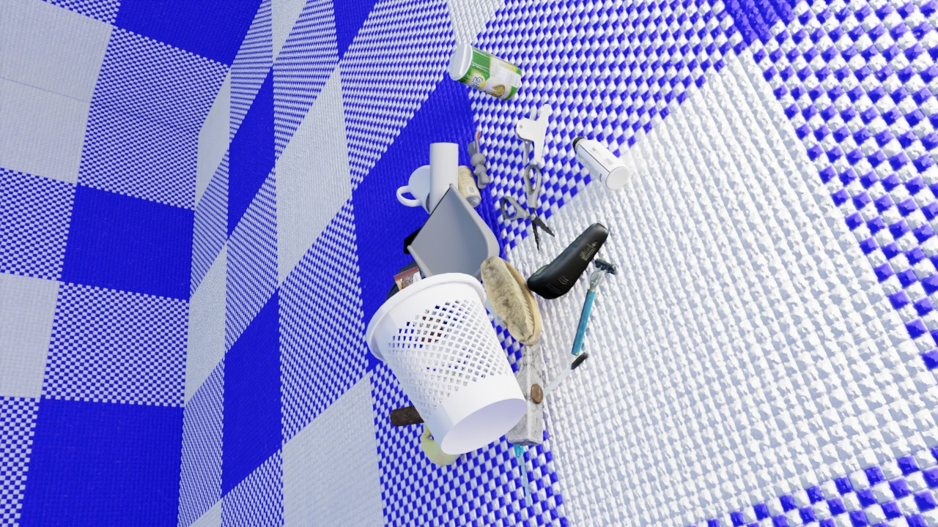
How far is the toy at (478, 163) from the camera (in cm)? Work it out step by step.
Edges: (474, 136), (485, 187)
True span parallel to the image plane: about 9.7 cm
Apparent span = sqrt((485 - 474)^2 + (187 - 136)^2) = 52 px
Focal length: about 670 px
Depth = focal length * true span / apparent span = 670 * 9.7 / 52 = 125.0 cm
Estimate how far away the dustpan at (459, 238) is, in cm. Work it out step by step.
Edges: (477, 213), (424, 277)
True span parallel to the image plane: about 14.6 cm
Apparent span = sqrt((477 - 424)^2 + (277 - 213)^2) = 83 px
Depth = focal length * true span / apparent span = 670 * 14.6 / 83 = 117.9 cm
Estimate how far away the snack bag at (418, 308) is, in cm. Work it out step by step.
Edges: (431, 275), (431, 355)
True span parallel to the image plane: about 14.9 cm
Apparent span = 355 - 275 = 80 px
Depth = focal length * true span / apparent span = 670 * 14.9 / 80 = 124.8 cm
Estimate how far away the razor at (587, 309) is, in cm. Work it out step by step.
Edges: (602, 259), (577, 356)
True span parallel to the image plane: about 14.4 cm
Apparent span = sqrt((602 - 577)^2 + (356 - 259)^2) = 100 px
Depth = focal length * true span / apparent span = 670 * 14.4 / 100 = 96.5 cm
